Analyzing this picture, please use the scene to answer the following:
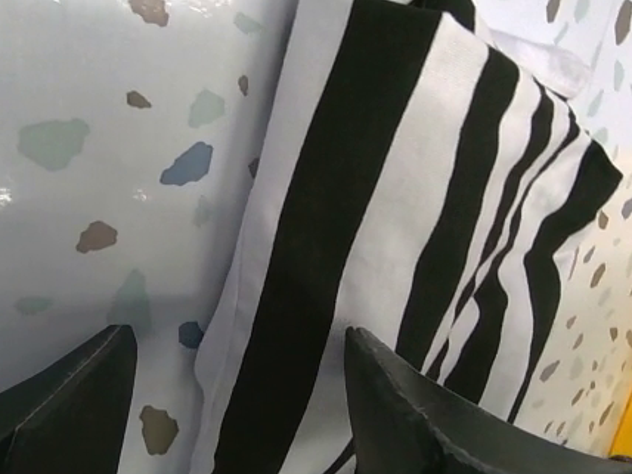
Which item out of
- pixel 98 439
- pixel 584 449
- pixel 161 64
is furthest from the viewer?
pixel 584 449

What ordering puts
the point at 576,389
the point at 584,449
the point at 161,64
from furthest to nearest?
the point at 584,449 > the point at 576,389 > the point at 161,64

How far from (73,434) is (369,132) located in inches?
3.83

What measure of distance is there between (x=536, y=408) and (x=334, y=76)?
0.27m

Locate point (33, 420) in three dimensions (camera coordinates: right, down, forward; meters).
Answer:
(-0.042, 0.027, 0.081)

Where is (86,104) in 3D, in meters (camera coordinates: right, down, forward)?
(-0.051, -0.029, 0.124)

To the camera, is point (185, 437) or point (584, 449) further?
point (584, 449)

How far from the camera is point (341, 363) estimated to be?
0.17 m

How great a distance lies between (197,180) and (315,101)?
36mm

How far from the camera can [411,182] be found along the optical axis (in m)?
0.16

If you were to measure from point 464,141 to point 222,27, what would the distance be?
0.249 feet

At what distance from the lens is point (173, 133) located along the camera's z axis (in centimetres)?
13.9

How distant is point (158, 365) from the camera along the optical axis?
15.8 cm

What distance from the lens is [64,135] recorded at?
0.401ft

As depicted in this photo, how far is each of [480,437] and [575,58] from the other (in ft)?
0.69

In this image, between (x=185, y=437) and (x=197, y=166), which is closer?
(x=197, y=166)

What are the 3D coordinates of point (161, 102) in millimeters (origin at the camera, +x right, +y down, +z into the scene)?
(-37, -32, 135)

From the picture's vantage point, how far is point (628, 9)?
266 millimetres

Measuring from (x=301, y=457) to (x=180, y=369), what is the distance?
45 mm

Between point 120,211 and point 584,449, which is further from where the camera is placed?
point 584,449

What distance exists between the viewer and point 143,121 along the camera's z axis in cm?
13.3

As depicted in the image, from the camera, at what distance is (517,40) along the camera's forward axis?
216 mm

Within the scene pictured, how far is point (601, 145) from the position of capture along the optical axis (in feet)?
0.95
